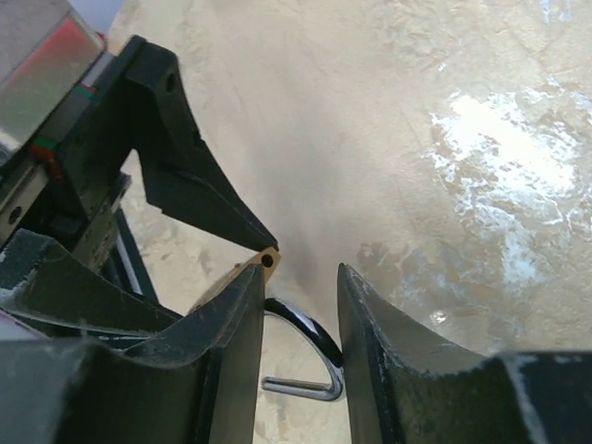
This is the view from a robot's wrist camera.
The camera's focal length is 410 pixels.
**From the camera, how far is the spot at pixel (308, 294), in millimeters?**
272

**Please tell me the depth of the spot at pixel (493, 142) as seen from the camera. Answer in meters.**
0.209

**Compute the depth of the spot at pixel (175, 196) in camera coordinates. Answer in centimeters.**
21.4

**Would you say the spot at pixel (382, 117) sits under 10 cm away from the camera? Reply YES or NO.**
NO

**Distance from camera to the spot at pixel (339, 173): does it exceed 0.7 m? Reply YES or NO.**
NO

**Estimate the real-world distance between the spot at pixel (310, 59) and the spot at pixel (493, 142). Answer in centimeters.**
15.4

